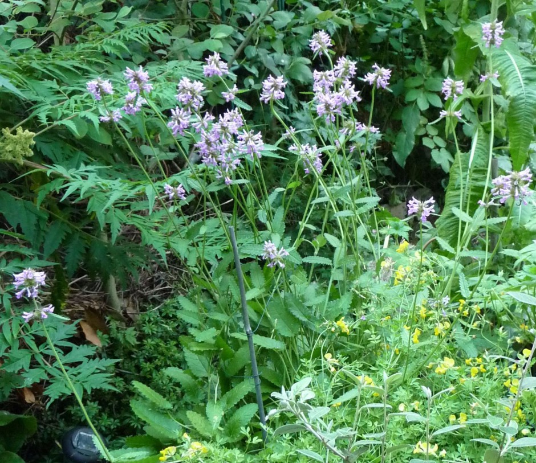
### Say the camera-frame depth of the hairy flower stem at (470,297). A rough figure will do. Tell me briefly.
Somewhere near 1.7 meters.

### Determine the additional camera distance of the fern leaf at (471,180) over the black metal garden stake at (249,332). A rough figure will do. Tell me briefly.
Close to 0.6 meters.

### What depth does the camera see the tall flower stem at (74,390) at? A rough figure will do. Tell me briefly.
Around 1.5 meters.

